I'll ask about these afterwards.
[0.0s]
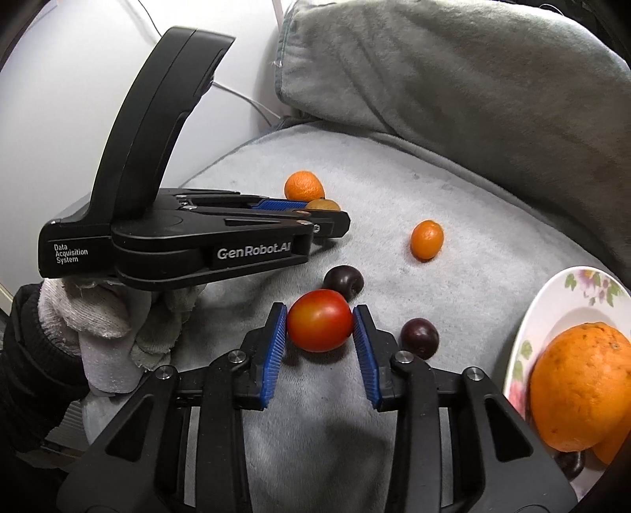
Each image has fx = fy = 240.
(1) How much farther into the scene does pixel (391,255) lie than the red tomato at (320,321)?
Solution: about 53 mm
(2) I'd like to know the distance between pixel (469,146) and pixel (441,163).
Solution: about 42 mm
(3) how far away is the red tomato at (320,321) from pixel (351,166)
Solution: about 186 mm
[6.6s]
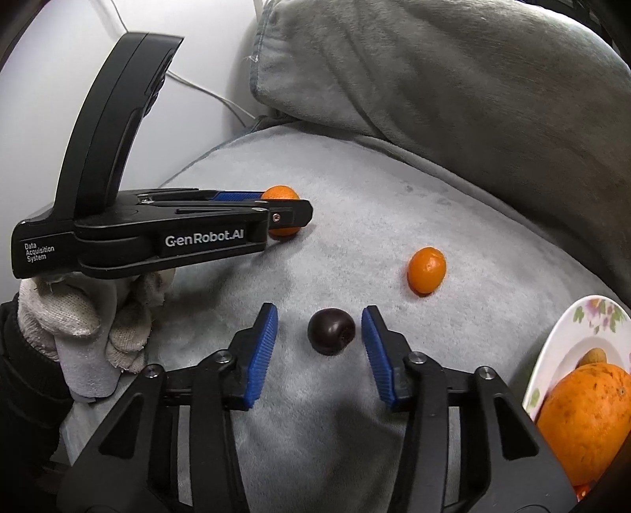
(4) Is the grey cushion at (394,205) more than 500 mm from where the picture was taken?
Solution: nope
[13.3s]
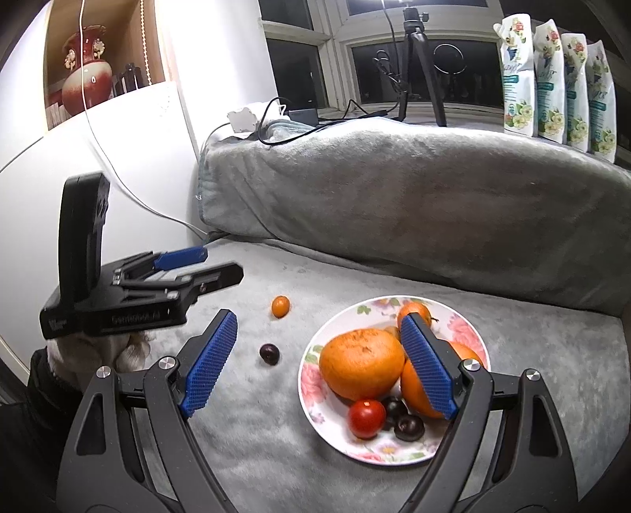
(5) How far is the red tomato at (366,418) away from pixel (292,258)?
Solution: about 301 mm
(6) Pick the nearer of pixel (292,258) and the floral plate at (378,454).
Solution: the floral plate at (378,454)
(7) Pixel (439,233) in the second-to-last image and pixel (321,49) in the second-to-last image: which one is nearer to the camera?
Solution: pixel (439,233) in the second-to-last image
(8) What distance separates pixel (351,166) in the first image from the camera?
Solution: about 250 mm
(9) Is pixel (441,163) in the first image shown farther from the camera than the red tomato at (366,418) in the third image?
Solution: yep
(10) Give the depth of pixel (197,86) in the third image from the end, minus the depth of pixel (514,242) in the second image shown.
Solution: -83 mm
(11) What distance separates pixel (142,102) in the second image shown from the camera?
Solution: about 61 mm
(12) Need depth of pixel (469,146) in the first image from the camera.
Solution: about 196 mm
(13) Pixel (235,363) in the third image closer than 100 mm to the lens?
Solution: nope
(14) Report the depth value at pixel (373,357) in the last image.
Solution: about 169 mm
